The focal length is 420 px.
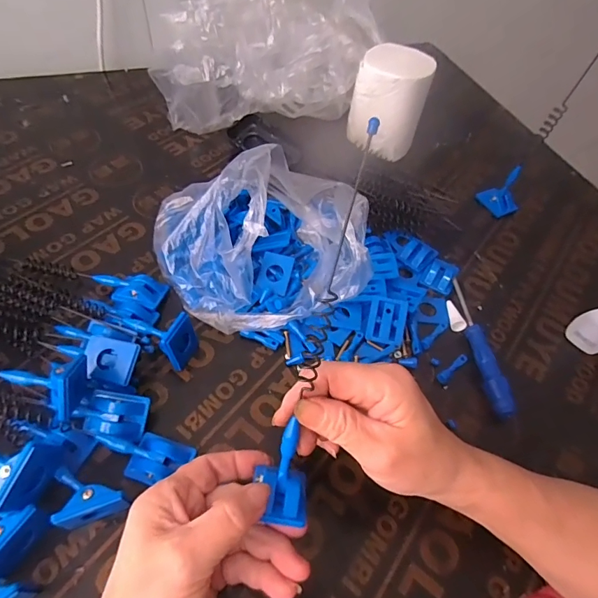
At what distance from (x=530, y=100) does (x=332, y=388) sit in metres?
0.966

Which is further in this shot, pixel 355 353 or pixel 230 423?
pixel 355 353

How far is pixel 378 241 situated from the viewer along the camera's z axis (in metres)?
0.461

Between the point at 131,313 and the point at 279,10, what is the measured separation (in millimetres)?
409

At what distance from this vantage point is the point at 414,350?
0.395 meters

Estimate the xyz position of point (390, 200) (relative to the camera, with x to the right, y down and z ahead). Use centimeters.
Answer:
(10.8, -11.6, 49.1)

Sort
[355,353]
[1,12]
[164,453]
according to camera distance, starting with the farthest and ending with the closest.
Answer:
[1,12] > [355,353] > [164,453]

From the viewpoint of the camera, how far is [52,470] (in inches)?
11.25

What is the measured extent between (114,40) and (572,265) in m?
0.724

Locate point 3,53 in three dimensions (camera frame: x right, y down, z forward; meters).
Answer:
(-0.439, -0.365, 0.622)

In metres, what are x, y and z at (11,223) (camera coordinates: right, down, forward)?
(-0.310, -0.081, 0.451)

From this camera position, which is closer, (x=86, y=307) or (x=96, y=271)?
(x=86, y=307)

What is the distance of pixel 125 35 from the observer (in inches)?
25.89

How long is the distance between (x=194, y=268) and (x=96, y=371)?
125 mm

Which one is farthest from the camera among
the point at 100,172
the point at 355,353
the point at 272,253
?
the point at 100,172

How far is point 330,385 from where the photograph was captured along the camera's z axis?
24.7 cm

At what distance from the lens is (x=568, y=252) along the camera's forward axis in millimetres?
495

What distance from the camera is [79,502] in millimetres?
274

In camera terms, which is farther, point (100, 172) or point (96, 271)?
point (100, 172)

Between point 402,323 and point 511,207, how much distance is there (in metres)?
0.253

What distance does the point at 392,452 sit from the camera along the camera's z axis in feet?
0.767

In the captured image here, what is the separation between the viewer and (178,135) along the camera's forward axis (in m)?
0.571

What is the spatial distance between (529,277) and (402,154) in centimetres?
23.5
